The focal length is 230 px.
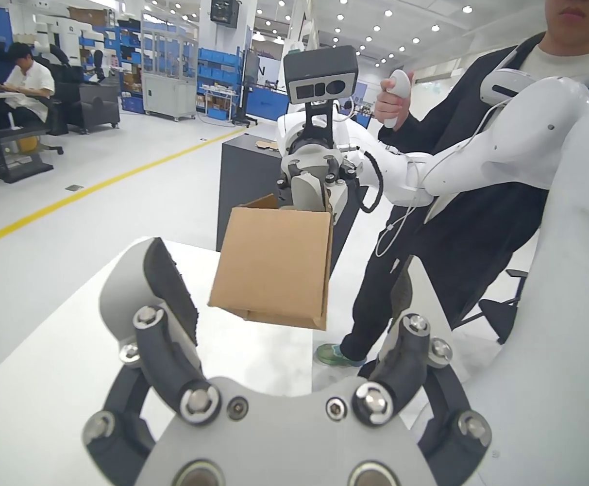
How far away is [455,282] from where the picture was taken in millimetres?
640

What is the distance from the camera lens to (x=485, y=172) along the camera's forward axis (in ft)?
1.150

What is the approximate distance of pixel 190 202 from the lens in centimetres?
234.9

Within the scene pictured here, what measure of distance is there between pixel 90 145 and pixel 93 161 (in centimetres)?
63.7

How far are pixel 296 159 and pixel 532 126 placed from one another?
0.288 meters

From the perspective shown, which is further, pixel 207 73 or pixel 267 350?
pixel 207 73

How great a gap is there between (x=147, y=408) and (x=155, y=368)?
466 mm

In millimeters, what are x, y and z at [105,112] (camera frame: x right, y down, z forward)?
(-2965, -2048, 3415)

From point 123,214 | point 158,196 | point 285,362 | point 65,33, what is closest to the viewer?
point 285,362

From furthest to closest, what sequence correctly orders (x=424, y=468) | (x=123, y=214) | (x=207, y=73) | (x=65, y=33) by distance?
1. (x=207, y=73)
2. (x=65, y=33)
3. (x=123, y=214)
4. (x=424, y=468)

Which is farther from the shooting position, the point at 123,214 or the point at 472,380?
the point at 123,214

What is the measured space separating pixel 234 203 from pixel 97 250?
1.111 meters

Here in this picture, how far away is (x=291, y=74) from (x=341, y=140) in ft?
0.496

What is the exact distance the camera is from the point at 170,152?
133.23 inches

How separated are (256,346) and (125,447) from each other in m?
0.514

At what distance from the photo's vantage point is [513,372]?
22.9cm

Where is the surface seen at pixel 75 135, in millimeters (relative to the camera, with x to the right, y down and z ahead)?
(-3242, -1592, 3184)

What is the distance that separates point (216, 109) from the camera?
5.396 metres

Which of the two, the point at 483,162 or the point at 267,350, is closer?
the point at 483,162

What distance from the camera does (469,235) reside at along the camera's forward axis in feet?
1.929

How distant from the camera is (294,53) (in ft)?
0.692

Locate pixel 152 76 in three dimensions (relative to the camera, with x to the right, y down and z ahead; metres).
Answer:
(-2.852, -3.353, 4.445)

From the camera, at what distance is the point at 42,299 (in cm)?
113.9
